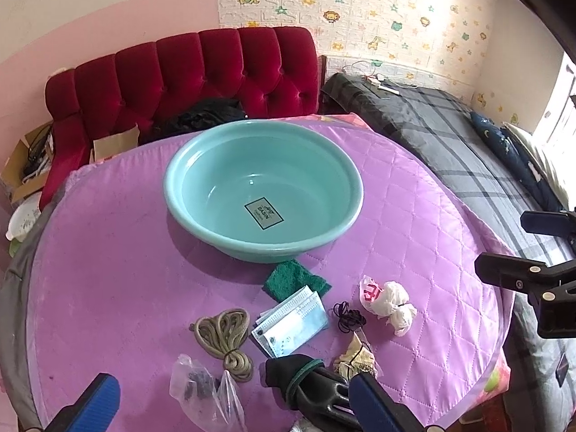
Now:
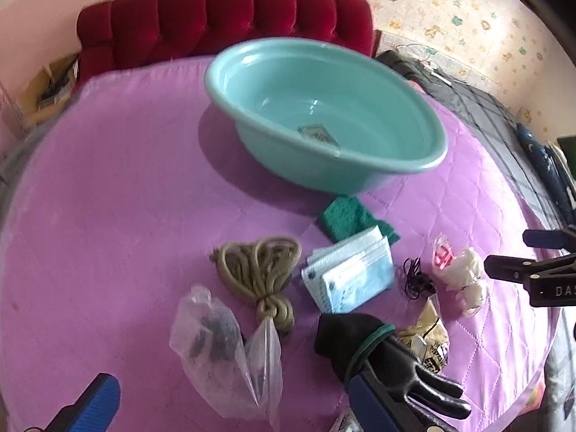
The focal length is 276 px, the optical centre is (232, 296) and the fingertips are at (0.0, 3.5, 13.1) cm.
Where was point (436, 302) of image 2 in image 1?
[361, 333]
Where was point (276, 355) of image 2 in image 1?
[235, 392]
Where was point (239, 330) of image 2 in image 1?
[213, 379]
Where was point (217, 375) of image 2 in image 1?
[205, 409]
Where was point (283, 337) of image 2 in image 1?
[247, 376]
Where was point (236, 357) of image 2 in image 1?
[213, 396]
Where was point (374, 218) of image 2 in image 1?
[310, 274]
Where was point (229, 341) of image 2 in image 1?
[205, 388]
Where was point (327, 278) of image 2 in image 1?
[268, 335]
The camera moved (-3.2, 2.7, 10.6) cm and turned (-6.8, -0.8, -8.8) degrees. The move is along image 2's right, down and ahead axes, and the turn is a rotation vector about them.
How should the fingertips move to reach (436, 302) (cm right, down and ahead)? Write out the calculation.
Match in image 1: (361, 333)
Lens distortion: too large to triangulate
Depth ~ 21.5 cm
Right of the camera ~ 19.8 cm
Down from the camera ~ 0.6 cm
Offset = (right, down, depth) - fingertips = (19.8, 0.6, 21.5) - (0.0, 3.5, 13.1) = (19.8, -2.9, 8.4) cm
Would the fingertips close on that exact spot? no
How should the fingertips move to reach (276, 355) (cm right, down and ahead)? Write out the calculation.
Match in image 1: (235, 392)
Lens distortion: small
Without the rotation = (235, 392) rotated by (6.8, 0.8, 8.8) degrees = (227, 356)
Parallax in x = 227 - 276 = -49 px
Pixels from centre = 227 - 232 = -5 px
Depth = (focal length * move right - pixels from centre * move ahead) / parallax = (276 * (-3.2) - (-5) * 10.6) / (-49) = (-883.2 - (-53)) / (-49) = -830.2 / (-49) = 16.9 cm
Right of the camera = (x - centre x) * depth / focal length = (276 - 232) * 16.9 / 276 = 2.7 cm
Down from the camera = (y - centre y) * depth / focal length = (355 - 296) * 16.9 / 276 = 3.6 cm
Offset = (right, down, depth) - fingertips = (2.7, 3.6, 16.9) - (0.0, 3.5, 13.1) = (2.7, 0.1, 3.8) cm
Would the fingertips close on that exact spot? no
